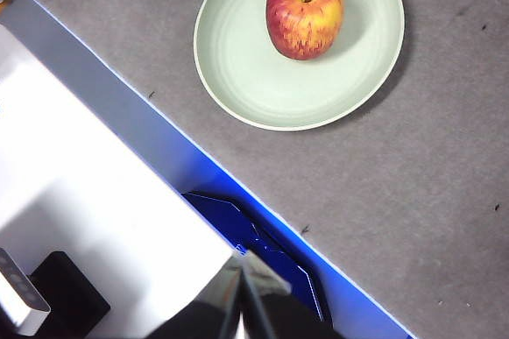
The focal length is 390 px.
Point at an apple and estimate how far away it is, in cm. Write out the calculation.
Location: (303, 15)
Edges: (266, 19), (342, 19)
Size in the image = 342 - 266 = 76 px
True size ≈ 6.6 cm
Depth = focal length · true size / size in the image = 390 · 6.6 / 76 = 33.9 cm
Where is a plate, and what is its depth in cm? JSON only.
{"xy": [253, 76], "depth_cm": 40.5}
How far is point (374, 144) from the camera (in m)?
0.369
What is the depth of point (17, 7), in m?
1.530
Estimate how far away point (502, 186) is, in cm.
33.8
